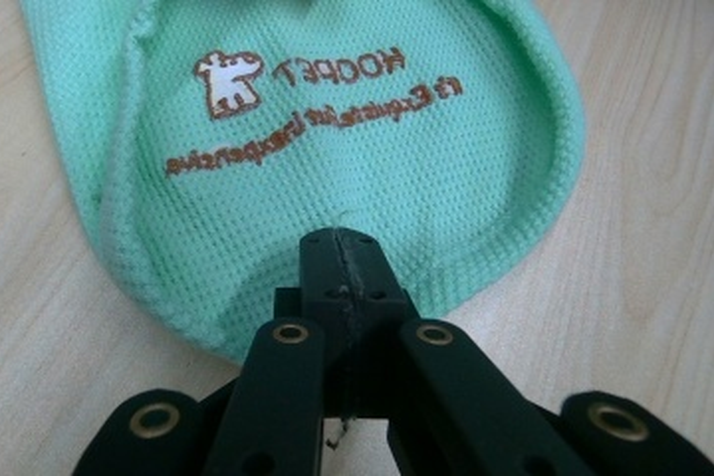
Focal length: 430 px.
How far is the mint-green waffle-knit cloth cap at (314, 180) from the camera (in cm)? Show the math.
Physical size ≈ 14.4 cm
Edge pixels: (70, 180), (574, 180)
Size in pixels = 574 − 70 = 504 px
Distance = focal length × physical size / size in pixels = 430 × 14.4 / 504 = 12.3 cm
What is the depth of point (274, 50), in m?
0.132
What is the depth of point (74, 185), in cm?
11.5
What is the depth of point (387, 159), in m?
0.126
